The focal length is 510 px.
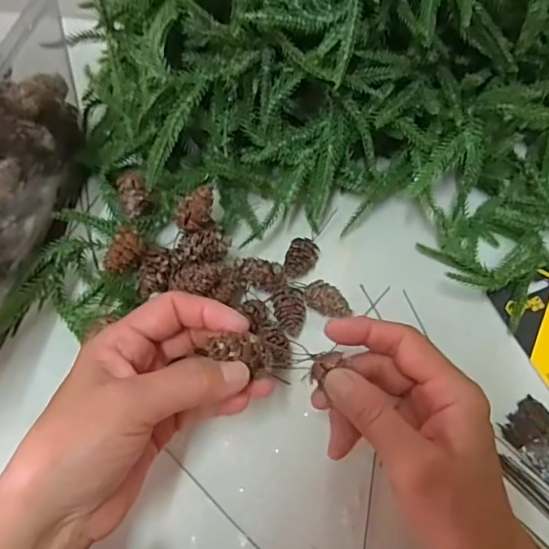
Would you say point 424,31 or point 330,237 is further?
point 330,237

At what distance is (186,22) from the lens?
13.74 inches

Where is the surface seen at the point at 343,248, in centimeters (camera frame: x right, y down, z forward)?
(5.5, -2.1, 40.1)

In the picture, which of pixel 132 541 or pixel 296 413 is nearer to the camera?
pixel 132 541

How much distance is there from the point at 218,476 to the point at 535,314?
0.255m

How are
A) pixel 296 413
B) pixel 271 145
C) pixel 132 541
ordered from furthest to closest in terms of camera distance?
pixel 271 145 > pixel 296 413 > pixel 132 541

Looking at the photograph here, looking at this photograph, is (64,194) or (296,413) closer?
(296,413)

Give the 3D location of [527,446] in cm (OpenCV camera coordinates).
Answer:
(16.3, 11.1, 31.8)

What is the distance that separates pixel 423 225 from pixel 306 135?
4.87 inches

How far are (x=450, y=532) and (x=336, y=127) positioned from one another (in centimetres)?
27.6

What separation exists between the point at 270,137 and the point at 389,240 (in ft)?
0.403

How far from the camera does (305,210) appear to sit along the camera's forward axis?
41.0 cm

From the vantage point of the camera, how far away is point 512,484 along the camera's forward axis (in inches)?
12.25

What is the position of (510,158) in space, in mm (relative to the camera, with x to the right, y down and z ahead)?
(199, -98, 423)

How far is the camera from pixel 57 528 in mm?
212

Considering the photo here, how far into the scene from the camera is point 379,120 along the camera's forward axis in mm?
357

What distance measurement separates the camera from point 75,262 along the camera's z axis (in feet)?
1.231

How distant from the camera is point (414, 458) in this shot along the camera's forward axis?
0.723 feet

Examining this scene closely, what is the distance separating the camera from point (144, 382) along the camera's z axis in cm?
22.8

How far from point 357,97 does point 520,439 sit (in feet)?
0.866

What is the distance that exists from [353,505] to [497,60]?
0.333 meters

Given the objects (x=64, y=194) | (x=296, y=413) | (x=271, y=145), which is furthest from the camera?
(x=64, y=194)

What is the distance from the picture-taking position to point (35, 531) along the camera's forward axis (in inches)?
8.14
